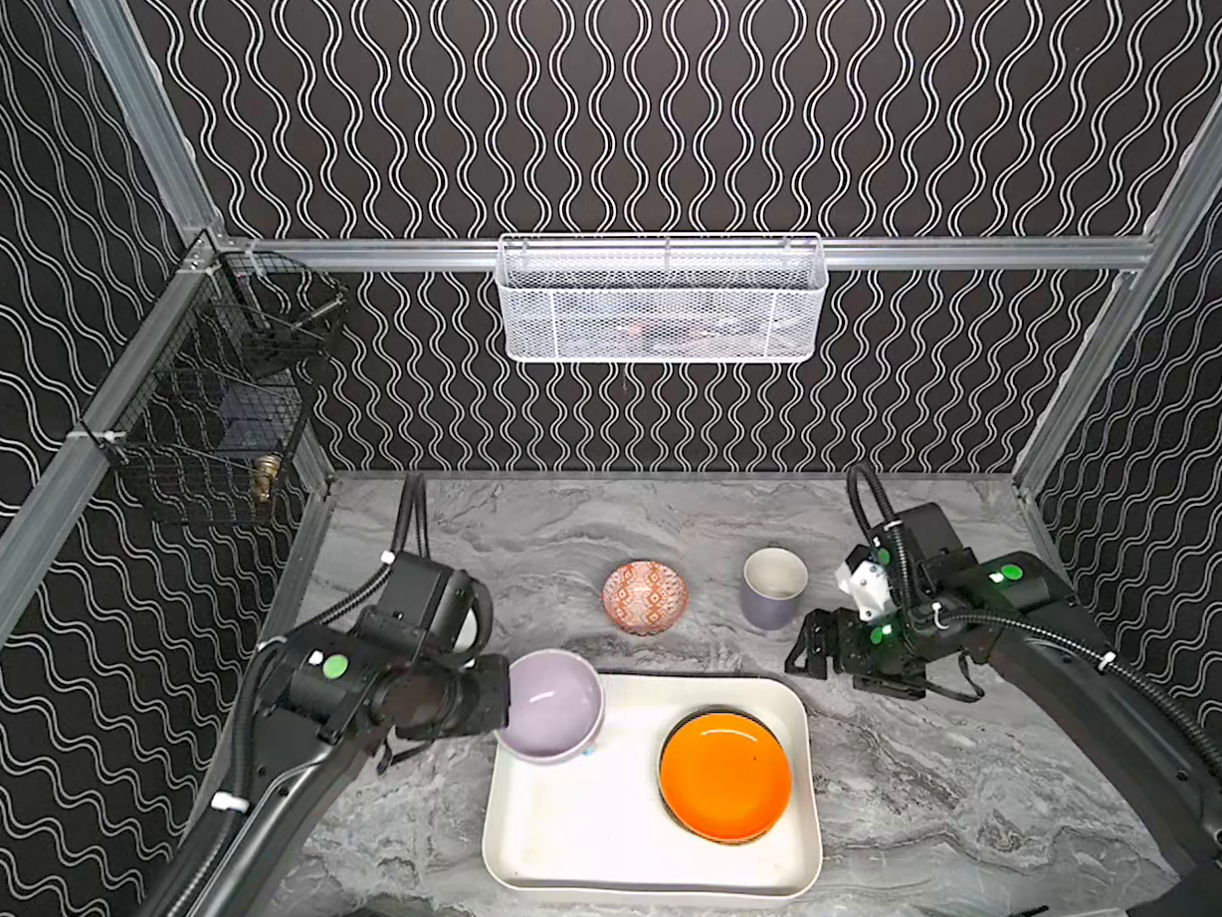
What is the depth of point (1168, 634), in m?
0.930
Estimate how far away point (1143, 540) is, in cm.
97.8
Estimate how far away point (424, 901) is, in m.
0.822
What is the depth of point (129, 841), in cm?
81.3
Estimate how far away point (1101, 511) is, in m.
1.077
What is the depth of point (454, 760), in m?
0.925
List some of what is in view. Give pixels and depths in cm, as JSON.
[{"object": "red rimmed bowl", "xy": [650, 599], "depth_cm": 105.6}, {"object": "purple ceramic mug", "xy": [774, 579], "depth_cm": 105.0}, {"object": "white wire mesh basket", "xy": [660, 299], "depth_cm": 61.7}, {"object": "black wire basket", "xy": [219, 413], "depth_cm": 92.5}]
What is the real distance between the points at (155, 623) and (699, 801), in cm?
65.8
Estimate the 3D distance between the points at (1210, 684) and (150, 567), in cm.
122.5
